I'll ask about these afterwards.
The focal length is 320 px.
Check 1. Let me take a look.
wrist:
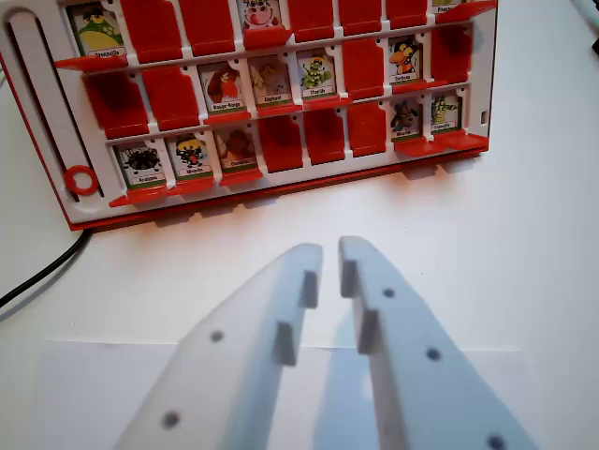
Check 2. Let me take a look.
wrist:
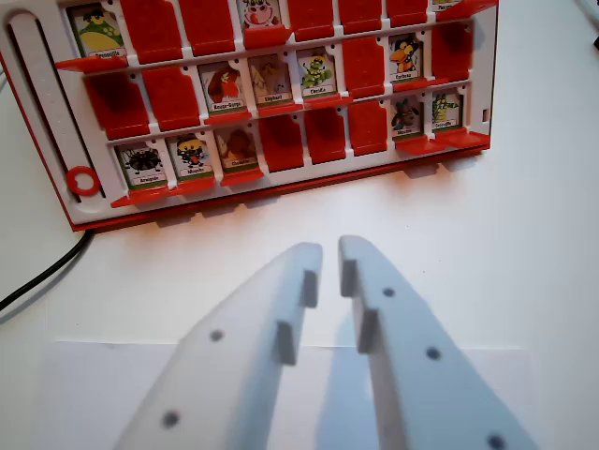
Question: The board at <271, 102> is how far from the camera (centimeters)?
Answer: roughly 21.9 cm

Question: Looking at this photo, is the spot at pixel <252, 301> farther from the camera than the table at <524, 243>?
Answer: nope

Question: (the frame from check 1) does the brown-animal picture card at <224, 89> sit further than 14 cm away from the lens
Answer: yep

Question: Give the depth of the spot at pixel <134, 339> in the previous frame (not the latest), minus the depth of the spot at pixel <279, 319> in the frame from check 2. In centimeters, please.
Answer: 13.1 cm

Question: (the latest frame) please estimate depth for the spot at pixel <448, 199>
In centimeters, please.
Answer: roughly 24.3 cm

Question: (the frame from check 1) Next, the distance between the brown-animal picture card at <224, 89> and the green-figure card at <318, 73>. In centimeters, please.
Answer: roughly 6.3 cm

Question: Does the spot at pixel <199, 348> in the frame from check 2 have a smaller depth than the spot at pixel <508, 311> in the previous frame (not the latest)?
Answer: yep

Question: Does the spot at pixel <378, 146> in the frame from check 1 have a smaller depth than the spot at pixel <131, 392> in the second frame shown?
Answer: nope

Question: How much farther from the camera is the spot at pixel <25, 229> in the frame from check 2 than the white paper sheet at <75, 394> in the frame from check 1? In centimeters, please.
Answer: 3.8 cm

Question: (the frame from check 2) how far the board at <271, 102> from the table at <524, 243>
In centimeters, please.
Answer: roughly 20.3 cm

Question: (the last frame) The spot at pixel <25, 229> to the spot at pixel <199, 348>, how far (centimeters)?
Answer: roughly 24.1 cm

